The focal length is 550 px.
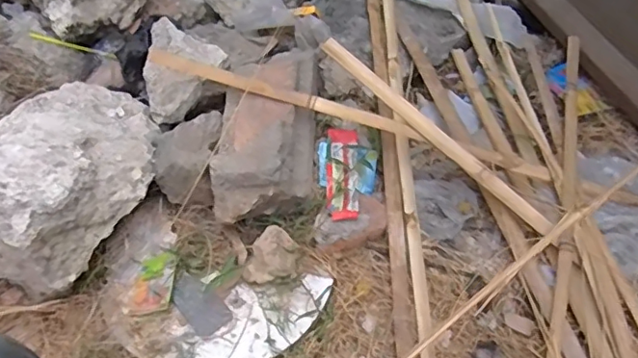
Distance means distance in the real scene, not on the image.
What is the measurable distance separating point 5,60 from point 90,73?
0.486ft

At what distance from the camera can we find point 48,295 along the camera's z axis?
864mm

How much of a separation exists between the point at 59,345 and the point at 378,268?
1.665 feet

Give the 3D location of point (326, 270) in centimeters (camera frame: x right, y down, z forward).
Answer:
(1.2, 14.9, 90.0)

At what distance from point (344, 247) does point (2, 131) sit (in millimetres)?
570

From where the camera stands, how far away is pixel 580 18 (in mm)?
1146

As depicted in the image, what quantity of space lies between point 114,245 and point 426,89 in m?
0.63

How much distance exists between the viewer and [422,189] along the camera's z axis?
0.99m

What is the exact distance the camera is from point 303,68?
0.99 metres

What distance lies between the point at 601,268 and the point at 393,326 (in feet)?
1.07

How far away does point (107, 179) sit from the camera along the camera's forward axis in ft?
2.80

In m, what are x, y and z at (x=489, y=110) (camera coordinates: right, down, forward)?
(0.331, -0.134, 1.079)

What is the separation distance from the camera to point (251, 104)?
0.92 meters

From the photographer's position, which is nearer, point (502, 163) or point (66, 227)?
point (66, 227)

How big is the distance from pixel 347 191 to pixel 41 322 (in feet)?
1.73

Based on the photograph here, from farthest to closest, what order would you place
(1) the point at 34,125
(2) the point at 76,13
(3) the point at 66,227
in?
1. (2) the point at 76,13
2. (1) the point at 34,125
3. (3) the point at 66,227

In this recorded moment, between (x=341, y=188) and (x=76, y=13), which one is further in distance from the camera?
(x=76, y=13)

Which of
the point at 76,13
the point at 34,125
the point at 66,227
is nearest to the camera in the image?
the point at 66,227

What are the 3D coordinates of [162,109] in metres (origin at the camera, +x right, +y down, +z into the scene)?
(-0.277, -0.124, 0.980)

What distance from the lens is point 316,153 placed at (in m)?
1.01

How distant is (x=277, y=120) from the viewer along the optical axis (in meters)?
0.91

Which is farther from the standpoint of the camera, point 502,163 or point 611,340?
point 502,163

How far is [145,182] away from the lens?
2.912 feet
